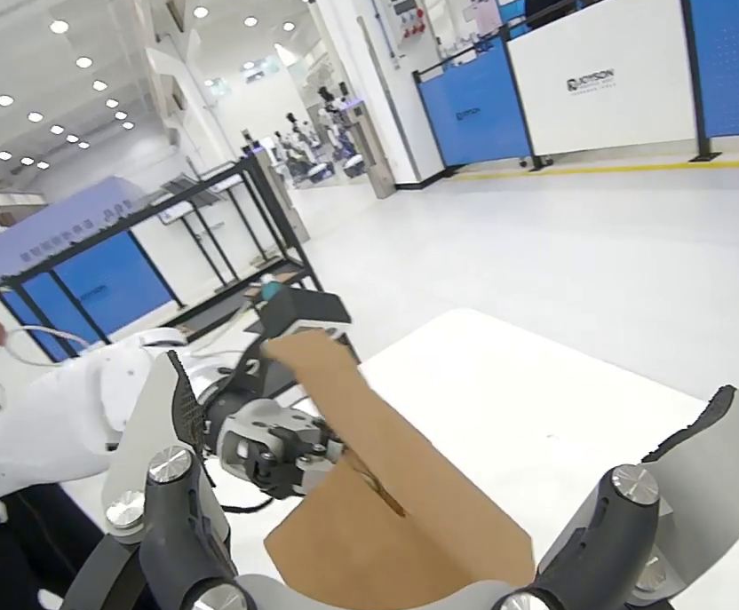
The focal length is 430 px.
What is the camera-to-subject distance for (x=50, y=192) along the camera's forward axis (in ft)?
17.561

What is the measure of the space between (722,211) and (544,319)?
1.002m

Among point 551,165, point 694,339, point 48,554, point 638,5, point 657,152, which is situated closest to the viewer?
point 48,554

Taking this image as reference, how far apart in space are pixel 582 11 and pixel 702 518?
3297 mm

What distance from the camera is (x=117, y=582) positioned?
0.074 meters

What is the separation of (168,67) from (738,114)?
207.54 inches

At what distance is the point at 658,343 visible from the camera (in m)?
1.365

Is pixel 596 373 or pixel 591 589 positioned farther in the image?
pixel 596 373

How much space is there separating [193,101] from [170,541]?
5800 mm

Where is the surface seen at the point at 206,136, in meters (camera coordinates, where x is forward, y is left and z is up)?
(5.078, 1.892, 1.923)

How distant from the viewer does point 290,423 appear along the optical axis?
0.310m

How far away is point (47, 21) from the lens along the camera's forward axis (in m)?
4.150

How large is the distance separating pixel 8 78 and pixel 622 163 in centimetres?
578.1

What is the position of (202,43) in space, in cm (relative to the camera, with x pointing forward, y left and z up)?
(512.8, 196.2, 302.9)

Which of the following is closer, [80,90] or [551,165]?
[551,165]

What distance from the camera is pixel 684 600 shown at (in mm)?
283

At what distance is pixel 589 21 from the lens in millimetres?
2527

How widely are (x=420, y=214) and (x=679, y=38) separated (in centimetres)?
219.7

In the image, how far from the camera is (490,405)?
557 mm

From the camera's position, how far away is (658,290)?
5.187 ft

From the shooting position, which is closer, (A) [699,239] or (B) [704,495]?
(B) [704,495]

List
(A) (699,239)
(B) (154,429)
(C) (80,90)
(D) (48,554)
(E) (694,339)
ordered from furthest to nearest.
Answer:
(C) (80,90), (A) (699,239), (E) (694,339), (D) (48,554), (B) (154,429)

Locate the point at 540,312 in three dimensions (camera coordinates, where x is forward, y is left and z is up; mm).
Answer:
(1815, -720, -34)
